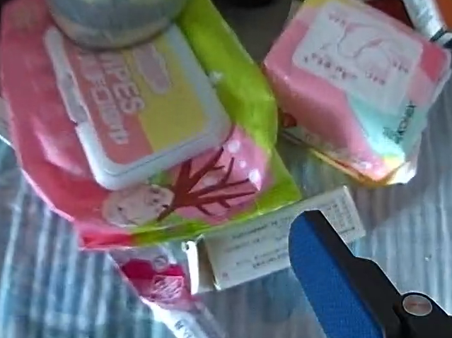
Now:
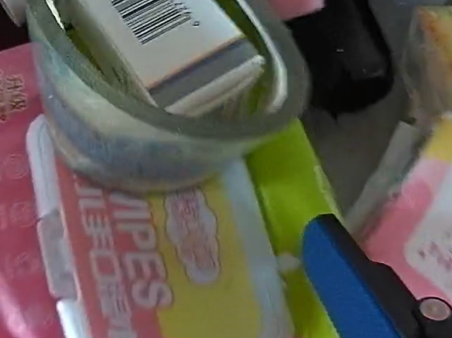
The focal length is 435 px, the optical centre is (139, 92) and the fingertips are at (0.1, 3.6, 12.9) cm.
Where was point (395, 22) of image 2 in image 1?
out of view
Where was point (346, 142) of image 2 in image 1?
[262, 25]
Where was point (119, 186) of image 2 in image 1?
[103, 45]
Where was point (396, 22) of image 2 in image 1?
out of view
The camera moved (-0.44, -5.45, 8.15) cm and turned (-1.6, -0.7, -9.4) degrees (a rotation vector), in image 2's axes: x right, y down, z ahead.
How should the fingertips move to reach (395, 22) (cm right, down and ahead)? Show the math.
Same point in image 1: out of view, so can't triangulate
Depth by eye ≈ 15.3 cm
Right of the camera ≈ 10.4 cm
Down from the camera ≈ -2.9 cm
Offset = (right, down, depth) - fingertips = (10.4, -2.9, 15.3) - (0.1, 3.6, 12.9) = (10.3, -6.5, 2.4) cm
Would the fingertips close on that exact spot? no
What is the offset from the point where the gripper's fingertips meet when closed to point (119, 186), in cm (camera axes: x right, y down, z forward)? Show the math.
Same point in image 1: (103, 45)
Lens distortion: small
With the camera's turn undone = (103, 45) rotated by (1.6, 0.7, 9.4) degrees = (117, 28)
Disparity in y = 28 - 186 = -158 px
Pixels from centre = 28 - 92 = -64 px
Depth = (focal length · move down - pixels from centre · move ahead) / disparity = (435 · (-5.45) - (-64) · 8.15) / (-158) = (-2370.75 - (-521.6)) / (-158) = -1849.15 / (-158) = 11.7 cm
Right of the camera = (x - centre x) · depth / focal length = (119 - 139) · 11.7 / 435 = -0.5 cm
Down from the camera = (y - centre y) · depth / focal length = (186 - 92) · 11.7 / 435 = 2.5 cm
Offset = (right, down, depth) - fingertips = (-0.5, 2.5, 11.7) - (0.1, 3.6, 12.9) = (-0.6, -1.1, -1.2) cm
Would the fingertips close on that exact spot? maybe
